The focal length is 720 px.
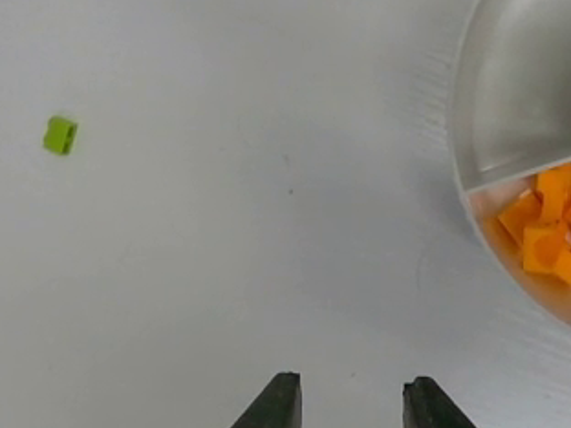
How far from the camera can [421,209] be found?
0.313 meters

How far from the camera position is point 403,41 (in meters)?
0.307

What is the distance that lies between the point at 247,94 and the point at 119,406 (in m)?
0.171

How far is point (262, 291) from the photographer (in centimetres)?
33.9

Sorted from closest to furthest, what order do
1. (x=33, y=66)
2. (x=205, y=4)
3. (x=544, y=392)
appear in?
(x=544, y=392), (x=205, y=4), (x=33, y=66)

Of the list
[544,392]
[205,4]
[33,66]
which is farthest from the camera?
[33,66]

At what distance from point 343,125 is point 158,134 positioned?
8.7cm

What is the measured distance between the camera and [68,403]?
0.379m

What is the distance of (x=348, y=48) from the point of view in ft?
1.030

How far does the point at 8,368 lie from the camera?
0.387 meters

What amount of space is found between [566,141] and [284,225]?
12.8cm

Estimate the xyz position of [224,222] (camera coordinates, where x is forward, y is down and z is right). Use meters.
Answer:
(0.341, 0.004, -0.028)

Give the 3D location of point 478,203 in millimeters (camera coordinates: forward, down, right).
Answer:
(225, -3, 61)

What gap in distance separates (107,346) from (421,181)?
0.584 feet

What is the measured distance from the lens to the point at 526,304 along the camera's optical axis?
304mm

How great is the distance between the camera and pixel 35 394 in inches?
15.12

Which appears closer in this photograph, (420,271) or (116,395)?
(420,271)

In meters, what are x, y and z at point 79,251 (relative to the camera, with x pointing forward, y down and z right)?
(0.365, 0.019, -0.100)

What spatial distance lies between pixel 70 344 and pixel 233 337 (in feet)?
0.290

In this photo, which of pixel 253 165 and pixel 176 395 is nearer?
pixel 253 165

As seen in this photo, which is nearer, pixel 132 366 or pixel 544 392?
pixel 544 392

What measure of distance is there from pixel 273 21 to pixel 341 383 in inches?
6.52

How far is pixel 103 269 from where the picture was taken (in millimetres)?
362
